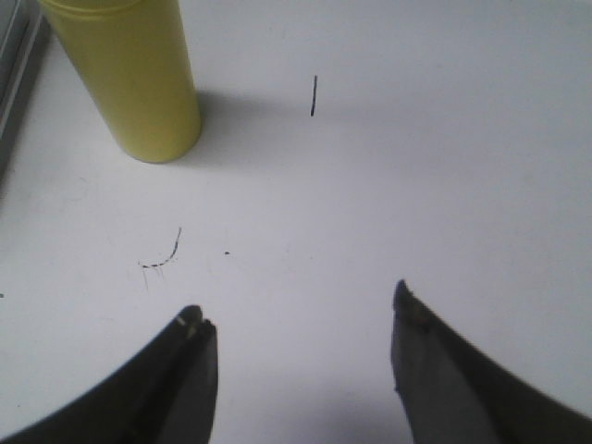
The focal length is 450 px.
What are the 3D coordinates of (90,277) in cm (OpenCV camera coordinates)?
(-13.3, 4.4, 30.0)

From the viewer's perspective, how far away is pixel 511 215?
34.2 cm

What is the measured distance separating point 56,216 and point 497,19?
0.40 metres

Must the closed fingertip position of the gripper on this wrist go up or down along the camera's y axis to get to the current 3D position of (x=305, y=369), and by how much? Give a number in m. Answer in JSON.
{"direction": "down", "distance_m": 0.069}

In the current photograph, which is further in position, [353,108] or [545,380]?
[353,108]

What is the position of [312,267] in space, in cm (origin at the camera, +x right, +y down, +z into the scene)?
(1.3, 3.9, 31.6)

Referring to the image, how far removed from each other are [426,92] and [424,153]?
0.06 m

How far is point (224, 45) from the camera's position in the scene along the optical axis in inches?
14.80

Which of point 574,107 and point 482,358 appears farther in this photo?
point 574,107

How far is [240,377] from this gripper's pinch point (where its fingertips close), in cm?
18.8

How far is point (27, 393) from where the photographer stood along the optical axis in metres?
0.27

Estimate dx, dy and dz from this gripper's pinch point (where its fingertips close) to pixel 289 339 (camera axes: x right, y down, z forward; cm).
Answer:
(-0.6, 5.2, 18.0)

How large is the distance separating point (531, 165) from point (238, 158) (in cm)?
22.9

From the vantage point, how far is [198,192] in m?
0.33

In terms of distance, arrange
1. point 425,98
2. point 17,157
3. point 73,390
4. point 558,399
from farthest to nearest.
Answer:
point 425,98 > point 17,157 > point 558,399 > point 73,390

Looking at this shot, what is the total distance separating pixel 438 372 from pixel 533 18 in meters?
0.44

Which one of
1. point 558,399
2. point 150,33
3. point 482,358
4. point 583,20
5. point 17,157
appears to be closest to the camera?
point 482,358

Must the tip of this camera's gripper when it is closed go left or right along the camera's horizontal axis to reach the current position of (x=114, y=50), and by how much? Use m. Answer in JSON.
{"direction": "left", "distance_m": 0.089}

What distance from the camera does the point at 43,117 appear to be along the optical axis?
0.34 meters

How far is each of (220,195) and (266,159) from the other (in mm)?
45

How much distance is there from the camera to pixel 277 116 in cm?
35.7

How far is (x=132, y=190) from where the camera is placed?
0.32m

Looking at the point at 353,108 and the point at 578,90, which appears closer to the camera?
the point at 353,108

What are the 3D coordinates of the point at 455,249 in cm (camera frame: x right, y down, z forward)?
(11.7, 2.7, 32.9)

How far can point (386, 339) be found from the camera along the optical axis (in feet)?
0.99

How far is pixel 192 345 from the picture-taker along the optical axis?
9.4 cm

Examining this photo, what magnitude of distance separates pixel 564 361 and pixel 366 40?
286 mm
